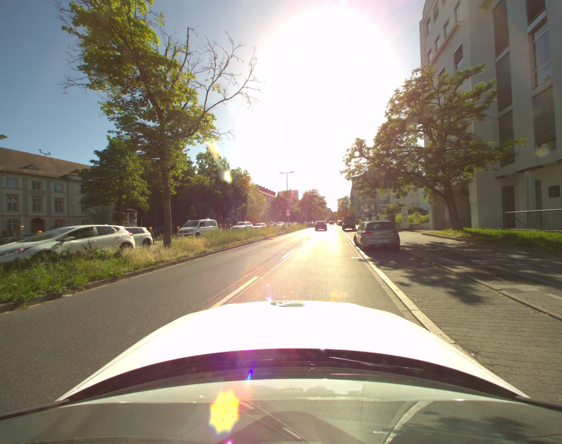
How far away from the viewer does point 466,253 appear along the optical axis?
7889 millimetres

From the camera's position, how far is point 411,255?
27.8ft

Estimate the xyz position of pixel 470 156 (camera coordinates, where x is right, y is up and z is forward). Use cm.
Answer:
(1004, 341, 1137)

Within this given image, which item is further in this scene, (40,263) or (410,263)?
(410,263)

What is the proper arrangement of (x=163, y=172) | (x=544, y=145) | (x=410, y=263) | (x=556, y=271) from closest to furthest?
(x=556, y=271)
(x=410, y=263)
(x=163, y=172)
(x=544, y=145)

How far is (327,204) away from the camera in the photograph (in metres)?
68.1

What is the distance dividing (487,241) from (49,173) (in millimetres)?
69405

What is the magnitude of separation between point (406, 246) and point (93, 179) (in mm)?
30833

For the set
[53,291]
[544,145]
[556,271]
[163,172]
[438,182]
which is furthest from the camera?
[438,182]

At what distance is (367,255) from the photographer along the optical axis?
930 cm

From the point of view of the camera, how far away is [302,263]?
300 inches

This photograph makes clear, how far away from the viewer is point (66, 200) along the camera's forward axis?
45922 millimetres

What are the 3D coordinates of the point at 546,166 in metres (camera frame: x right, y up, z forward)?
(15.29, 3.11, 12.32)

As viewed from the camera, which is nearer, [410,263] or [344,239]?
[410,263]

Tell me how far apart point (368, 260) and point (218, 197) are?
35.7 meters

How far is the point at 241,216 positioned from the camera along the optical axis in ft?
219

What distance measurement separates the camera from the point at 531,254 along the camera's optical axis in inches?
271

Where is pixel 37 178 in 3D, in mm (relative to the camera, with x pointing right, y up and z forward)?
(-49148, 8216, 41751)

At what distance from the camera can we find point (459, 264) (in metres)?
6.34

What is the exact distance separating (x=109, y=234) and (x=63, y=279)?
4.34 meters

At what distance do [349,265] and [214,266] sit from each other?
4.73 meters

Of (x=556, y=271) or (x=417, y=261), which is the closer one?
(x=556, y=271)

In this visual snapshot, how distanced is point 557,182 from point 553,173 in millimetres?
581
